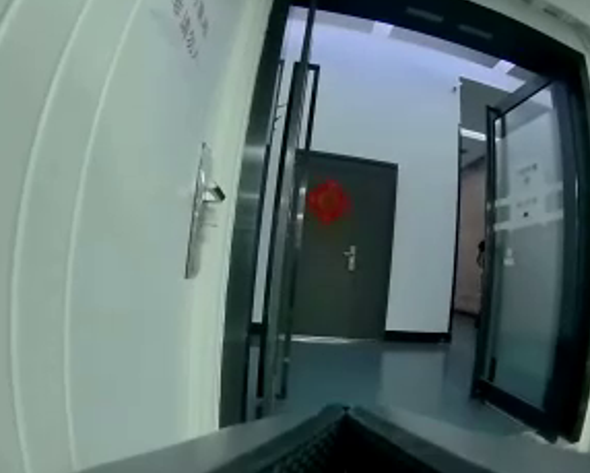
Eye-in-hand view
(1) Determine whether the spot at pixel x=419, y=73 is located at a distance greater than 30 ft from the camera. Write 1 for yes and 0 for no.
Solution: 0
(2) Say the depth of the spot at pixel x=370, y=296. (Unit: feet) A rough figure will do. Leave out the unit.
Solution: 13
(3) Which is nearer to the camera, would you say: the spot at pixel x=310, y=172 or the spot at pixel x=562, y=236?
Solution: spot at pixel x=562, y=236
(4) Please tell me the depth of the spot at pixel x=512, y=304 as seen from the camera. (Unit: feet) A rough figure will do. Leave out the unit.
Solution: 6
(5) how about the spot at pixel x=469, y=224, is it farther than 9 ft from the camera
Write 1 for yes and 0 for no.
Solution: 1
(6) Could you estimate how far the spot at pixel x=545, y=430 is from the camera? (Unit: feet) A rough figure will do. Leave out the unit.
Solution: 4
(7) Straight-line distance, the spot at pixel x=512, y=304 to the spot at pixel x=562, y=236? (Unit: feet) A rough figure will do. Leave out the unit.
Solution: 2
